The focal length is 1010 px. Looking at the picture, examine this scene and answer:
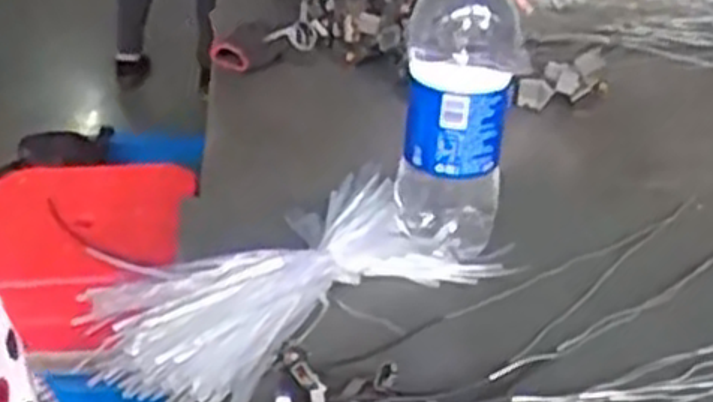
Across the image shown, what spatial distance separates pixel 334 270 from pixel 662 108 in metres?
0.754

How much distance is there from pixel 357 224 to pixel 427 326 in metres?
0.148

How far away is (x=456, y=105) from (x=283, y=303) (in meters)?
0.246

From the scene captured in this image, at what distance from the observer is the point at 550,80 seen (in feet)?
4.682

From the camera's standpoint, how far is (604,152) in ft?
4.463

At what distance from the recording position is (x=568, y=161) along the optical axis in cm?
135.3

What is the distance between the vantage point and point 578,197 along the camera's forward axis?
1.313 m

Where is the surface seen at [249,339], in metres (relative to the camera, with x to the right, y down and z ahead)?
(-0.093, 0.120, 0.882)

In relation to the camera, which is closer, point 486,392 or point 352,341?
point 486,392

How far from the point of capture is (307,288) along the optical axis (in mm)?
959

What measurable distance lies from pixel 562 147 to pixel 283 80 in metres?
0.426

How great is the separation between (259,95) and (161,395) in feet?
2.330

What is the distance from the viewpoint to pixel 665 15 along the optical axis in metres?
1.840

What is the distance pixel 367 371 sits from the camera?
2.939ft

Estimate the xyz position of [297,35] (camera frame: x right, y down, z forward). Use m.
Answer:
(-0.093, -0.261, 1.606)

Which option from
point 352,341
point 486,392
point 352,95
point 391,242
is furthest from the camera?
point 352,95

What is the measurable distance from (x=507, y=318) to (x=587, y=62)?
585 millimetres

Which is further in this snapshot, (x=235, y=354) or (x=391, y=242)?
(x=391, y=242)

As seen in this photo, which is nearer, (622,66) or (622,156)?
(622,156)

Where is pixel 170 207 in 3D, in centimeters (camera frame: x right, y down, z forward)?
(-25.6, 0.9, 140.8)

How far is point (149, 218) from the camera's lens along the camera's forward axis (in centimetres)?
141.6

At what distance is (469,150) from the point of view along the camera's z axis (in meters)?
0.984

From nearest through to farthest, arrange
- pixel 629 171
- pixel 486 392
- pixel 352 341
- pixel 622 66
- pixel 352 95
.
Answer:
pixel 486 392 → pixel 352 341 → pixel 629 171 → pixel 352 95 → pixel 622 66
